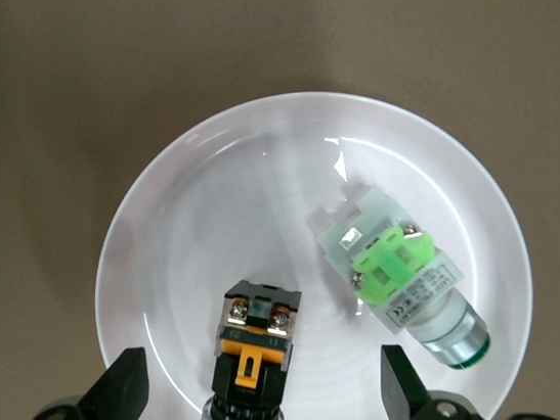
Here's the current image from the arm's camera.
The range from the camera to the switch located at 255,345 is 150 millimetres.
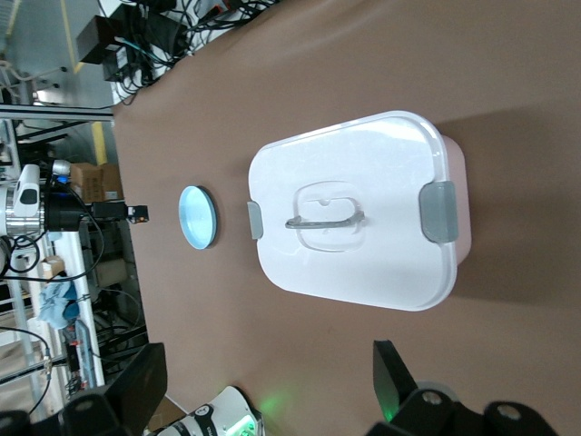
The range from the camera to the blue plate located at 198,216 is 1017 millimetres.
